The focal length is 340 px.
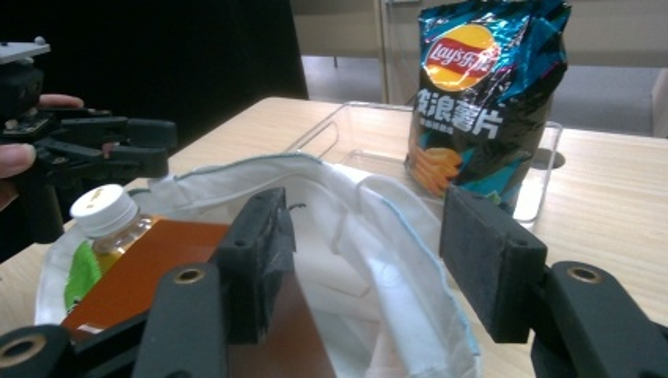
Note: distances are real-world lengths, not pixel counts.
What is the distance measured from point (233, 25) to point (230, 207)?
4.720 feet

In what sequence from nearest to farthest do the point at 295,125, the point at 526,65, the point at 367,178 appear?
1. the point at 367,178
2. the point at 526,65
3. the point at 295,125

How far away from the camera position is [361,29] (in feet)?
5.583

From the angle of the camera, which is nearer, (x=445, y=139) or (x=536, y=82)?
(x=536, y=82)

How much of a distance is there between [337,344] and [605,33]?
1.554 meters

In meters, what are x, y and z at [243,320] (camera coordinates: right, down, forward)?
(-0.020, 0.028, 0.074)

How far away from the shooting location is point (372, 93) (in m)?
2.211

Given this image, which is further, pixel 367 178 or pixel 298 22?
pixel 298 22

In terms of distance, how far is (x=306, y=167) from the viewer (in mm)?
224

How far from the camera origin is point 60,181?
0.238 m

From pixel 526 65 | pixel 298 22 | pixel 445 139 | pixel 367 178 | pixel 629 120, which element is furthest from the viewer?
pixel 298 22

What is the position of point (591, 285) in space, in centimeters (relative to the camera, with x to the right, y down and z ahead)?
(4.8, 1.8, 6.3)

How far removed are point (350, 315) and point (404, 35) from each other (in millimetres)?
1607

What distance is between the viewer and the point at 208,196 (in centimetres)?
27.5

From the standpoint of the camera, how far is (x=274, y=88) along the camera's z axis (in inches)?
63.02

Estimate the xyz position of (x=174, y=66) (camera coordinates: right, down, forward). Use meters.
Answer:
(-0.630, -0.485, 1.345)

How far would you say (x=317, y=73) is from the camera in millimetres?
2696

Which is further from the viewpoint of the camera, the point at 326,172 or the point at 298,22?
the point at 298,22

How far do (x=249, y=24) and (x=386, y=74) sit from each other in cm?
71.6

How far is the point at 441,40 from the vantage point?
300mm

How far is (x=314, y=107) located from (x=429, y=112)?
0.381 meters

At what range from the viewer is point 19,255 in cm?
44.2

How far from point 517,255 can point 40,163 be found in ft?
0.946
